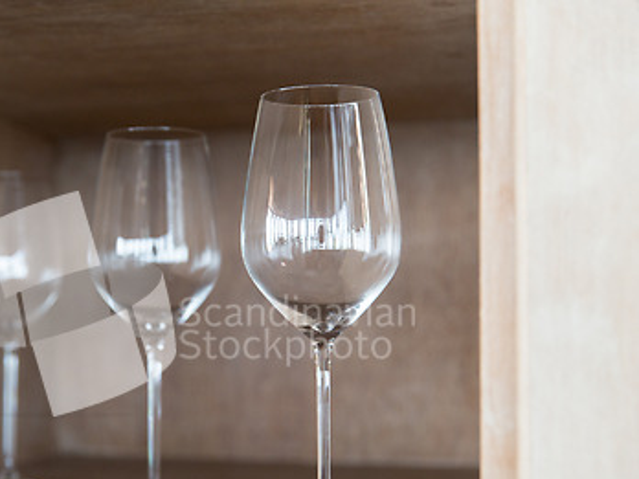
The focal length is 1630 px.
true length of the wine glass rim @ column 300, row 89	0.057 m
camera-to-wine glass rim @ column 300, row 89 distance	0.778 m
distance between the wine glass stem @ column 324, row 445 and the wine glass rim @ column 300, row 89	0.170 m
